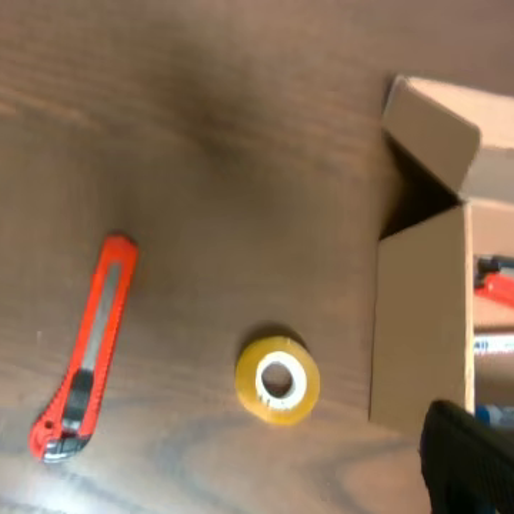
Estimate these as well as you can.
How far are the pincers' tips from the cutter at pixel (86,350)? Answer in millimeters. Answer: Something like 220 millimeters.
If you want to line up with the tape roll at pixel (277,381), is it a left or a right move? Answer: Pretty sure it's right.
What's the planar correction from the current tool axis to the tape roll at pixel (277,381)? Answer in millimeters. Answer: It's 52 millimeters right and 148 millimeters down in the gripper's frame.
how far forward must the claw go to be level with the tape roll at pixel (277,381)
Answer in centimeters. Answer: Estimated 18.2 centimeters.
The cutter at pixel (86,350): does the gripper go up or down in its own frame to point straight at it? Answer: To aim directly at the cutter at pixel (86,350), the end effector must shift, in its own frame, down.
